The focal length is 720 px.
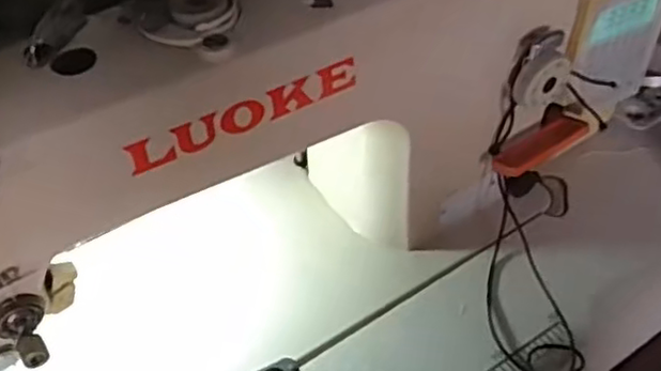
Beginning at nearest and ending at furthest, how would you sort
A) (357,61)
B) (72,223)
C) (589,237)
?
(72,223) < (357,61) < (589,237)

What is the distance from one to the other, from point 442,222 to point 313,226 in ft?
0.32

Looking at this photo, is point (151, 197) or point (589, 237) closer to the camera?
point (151, 197)

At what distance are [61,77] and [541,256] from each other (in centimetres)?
35.6

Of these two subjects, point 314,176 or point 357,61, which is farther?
point 314,176

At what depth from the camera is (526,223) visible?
21.66 inches

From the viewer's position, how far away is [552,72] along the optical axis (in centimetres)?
44.5

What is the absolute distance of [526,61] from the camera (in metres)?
0.44

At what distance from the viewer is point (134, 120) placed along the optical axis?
0.33m

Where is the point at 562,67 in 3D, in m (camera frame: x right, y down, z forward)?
(0.144, -0.073, 0.449)

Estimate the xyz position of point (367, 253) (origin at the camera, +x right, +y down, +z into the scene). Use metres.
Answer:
(0.027, 0.050, 0.526)

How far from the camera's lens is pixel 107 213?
346 mm

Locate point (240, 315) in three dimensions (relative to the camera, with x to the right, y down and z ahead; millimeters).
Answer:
(-63, 90, 495)

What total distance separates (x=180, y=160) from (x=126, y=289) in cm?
18.8

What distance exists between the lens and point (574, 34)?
1.549 feet

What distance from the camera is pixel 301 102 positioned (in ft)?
1.22

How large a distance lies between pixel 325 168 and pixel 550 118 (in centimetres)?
16.9

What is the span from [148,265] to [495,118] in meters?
0.27

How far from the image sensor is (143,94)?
32.6 cm

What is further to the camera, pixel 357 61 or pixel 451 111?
pixel 451 111

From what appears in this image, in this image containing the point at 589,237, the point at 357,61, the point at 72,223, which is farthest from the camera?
the point at 589,237

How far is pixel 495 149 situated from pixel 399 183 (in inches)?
3.08

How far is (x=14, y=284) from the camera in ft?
1.13
